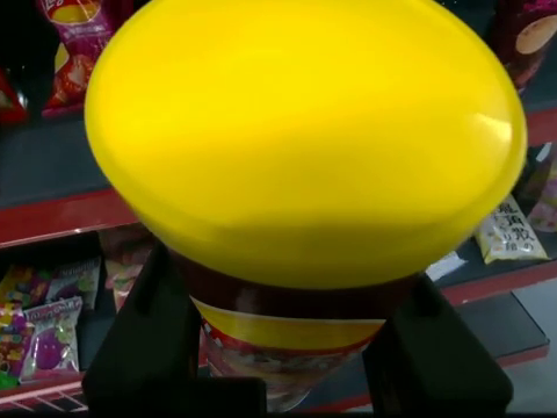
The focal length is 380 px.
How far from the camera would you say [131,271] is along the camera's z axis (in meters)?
0.76

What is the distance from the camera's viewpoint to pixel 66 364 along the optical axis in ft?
2.10

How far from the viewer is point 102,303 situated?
738 mm

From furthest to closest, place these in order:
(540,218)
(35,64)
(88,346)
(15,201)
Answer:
1. (540,218)
2. (88,346)
3. (35,64)
4. (15,201)

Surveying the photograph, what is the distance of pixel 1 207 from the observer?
1.173 feet

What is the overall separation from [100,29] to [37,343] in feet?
1.85

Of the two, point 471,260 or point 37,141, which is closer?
point 37,141

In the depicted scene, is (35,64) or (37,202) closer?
(37,202)

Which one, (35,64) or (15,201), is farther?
(35,64)

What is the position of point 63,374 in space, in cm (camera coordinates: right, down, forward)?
(-38.1, 29.4, 62.8)

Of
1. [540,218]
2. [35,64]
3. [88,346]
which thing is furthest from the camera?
[540,218]

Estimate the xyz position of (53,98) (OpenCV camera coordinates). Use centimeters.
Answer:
(-29.3, -14.5, 46.8)

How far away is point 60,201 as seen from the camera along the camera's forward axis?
36.5 centimetres

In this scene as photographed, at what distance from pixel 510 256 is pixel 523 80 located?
471mm

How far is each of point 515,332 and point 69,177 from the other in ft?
4.24

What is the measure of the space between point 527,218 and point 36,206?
965 millimetres

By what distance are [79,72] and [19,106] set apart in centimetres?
10.8

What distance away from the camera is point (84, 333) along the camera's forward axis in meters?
0.69

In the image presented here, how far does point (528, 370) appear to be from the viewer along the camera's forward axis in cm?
118.4

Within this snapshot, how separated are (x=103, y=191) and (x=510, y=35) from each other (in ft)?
1.53

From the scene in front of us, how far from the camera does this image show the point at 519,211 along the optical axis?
2.948 feet

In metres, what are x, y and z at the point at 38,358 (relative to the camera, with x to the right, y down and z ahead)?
(-0.436, 0.272, 0.642)

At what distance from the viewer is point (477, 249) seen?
84.6 centimetres
